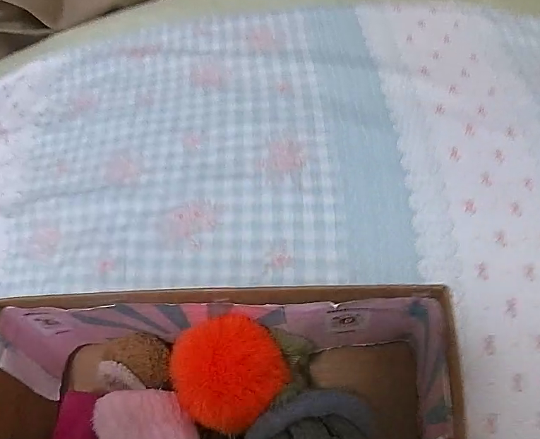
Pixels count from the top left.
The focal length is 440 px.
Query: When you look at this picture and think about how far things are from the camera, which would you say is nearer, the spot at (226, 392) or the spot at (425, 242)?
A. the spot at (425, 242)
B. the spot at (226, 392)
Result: B. the spot at (226, 392)
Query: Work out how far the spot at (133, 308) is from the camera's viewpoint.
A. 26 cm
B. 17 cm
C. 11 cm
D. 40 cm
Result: A. 26 cm
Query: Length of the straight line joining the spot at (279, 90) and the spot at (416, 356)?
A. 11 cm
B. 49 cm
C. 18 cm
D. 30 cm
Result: D. 30 cm
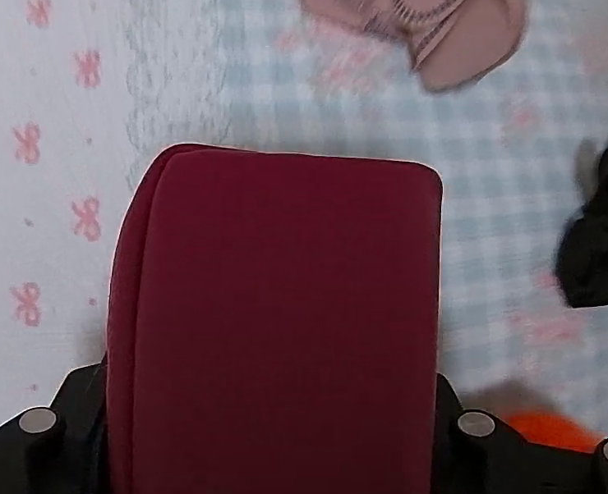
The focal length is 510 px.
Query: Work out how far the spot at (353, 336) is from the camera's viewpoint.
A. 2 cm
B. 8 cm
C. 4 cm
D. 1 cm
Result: B. 8 cm
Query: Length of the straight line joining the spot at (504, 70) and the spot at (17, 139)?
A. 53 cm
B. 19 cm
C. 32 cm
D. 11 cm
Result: B. 19 cm
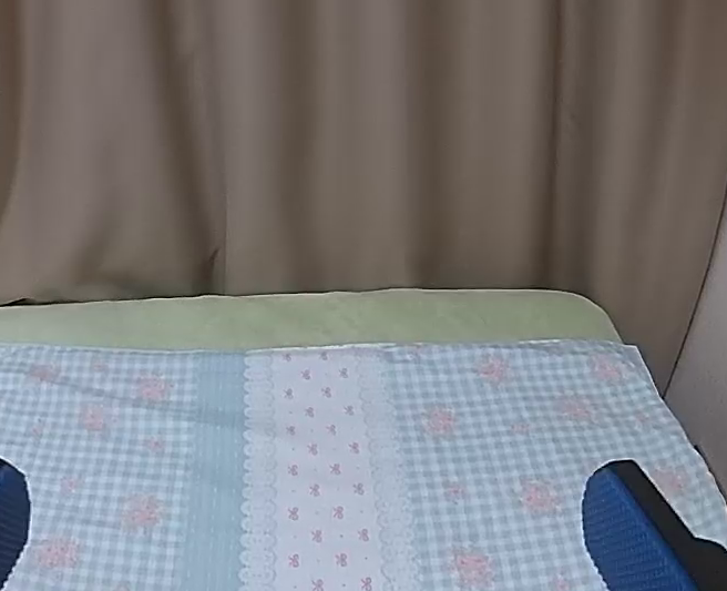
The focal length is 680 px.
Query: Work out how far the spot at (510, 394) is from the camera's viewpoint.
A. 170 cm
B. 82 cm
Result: B. 82 cm
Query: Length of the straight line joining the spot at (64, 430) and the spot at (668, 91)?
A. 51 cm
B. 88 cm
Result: B. 88 cm
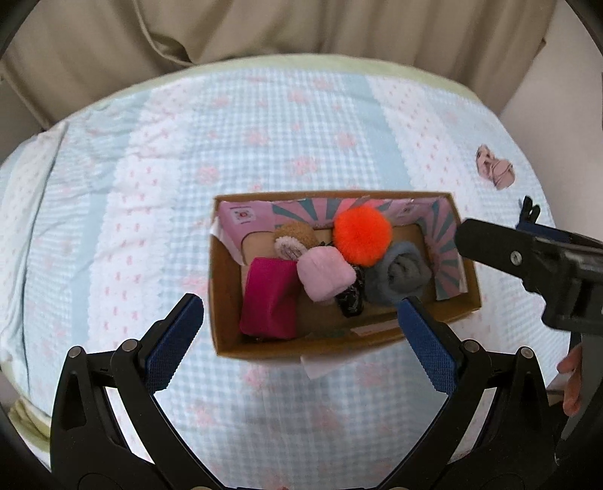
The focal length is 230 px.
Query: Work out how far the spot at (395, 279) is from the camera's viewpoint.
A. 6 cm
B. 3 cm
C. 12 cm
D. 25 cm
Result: D. 25 cm
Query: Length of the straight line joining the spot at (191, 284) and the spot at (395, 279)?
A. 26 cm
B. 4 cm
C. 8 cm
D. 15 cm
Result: A. 26 cm
